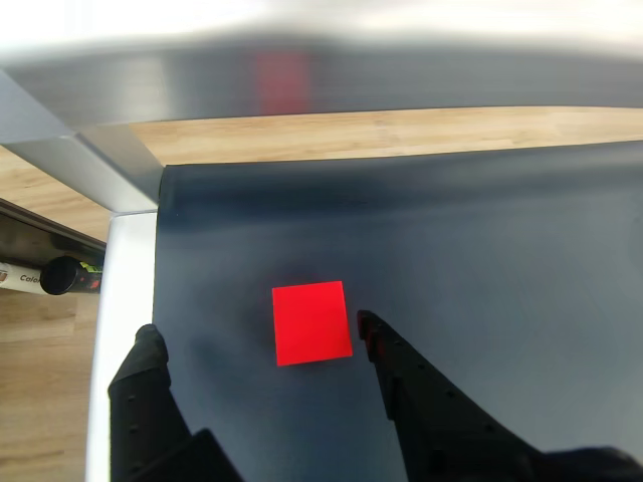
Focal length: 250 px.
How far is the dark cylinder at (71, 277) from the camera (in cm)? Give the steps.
True span: about 9.7 cm
Opposite edges: (71, 257), (71, 291)
Span in pixels = 291 - 257 = 34 px
Distance from the camera = focal length * true span / span in pixels = 250 * 9.7 / 34 = 71.3 cm
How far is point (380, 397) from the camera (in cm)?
12.1
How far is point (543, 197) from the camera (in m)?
0.16
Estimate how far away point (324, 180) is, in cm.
15.4
